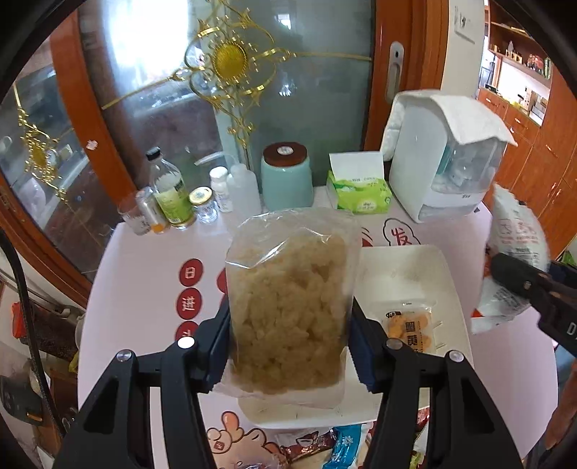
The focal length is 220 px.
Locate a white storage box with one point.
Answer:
(447, 158)

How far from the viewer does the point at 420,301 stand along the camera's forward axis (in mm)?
334

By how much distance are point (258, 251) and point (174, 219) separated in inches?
16.78

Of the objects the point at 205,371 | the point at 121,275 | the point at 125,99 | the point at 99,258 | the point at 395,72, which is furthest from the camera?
the point at 99,258

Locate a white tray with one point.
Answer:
[403, 263]

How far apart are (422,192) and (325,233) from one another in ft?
1.271

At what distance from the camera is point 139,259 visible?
42.8 centimetres

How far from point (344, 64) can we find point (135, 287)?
2.100ft

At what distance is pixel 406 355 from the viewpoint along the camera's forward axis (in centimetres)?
6.7

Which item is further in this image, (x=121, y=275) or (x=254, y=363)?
(x=121, y=275)

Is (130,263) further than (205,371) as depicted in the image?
Yes

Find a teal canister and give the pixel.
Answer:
(286, 177)

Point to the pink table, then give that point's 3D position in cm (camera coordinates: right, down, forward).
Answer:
(144, 274), at (-30.9, 6.3, 40.6)

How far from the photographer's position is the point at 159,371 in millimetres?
62

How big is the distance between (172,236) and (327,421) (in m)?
0.469

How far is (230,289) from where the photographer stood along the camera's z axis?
9.7 cm

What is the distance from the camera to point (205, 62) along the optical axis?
0.946ft

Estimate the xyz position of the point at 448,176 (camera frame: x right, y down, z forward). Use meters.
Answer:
(0.336, -0.142, 0.359)

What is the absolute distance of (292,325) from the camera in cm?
9.1

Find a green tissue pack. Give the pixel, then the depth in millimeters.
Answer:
(360, 191), 432 millimeters

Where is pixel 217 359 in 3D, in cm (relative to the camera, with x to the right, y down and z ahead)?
(-2.7, 4.6, 7.7)

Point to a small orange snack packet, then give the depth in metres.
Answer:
(409, 323), 0.279 metres

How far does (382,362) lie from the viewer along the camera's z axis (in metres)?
0.069
